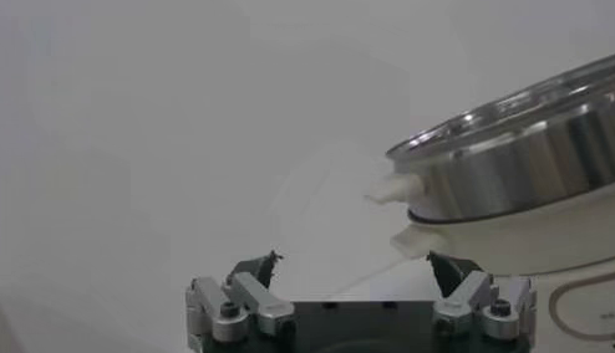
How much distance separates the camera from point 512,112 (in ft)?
1.587

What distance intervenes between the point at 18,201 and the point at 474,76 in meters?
0.813

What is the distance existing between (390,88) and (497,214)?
0.453 meters

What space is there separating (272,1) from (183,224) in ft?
1.287

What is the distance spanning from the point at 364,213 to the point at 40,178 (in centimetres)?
51.4

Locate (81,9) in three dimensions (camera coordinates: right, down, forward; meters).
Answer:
(-0.340, -0.253, 0.632)

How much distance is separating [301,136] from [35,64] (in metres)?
0.415

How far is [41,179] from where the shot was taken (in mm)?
638

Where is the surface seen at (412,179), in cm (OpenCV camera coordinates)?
(9.6, 0.3, 36.8)

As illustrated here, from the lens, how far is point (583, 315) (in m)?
0.293

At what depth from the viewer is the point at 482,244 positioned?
33.0 cm

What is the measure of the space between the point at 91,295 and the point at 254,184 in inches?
11.95

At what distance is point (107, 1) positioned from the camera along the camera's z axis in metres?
0.638

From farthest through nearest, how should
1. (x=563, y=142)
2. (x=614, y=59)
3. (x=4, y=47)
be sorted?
(x=4, y=47)
(x=614, y=59)
(x=563, y=142)

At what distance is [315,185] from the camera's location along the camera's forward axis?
709 mm

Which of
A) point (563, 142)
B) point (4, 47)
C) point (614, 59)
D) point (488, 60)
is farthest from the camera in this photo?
point (488, 60)

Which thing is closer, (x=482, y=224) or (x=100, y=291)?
(x=482, y=224)

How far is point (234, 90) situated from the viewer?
0.678m

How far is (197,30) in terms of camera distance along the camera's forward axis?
0.662m

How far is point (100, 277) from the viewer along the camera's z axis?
657 millimetres

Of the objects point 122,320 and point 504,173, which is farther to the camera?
point 122,320

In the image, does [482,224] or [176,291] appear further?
[176,291]

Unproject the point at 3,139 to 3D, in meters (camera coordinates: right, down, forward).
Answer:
(-0.450, -0.055, 0.629)
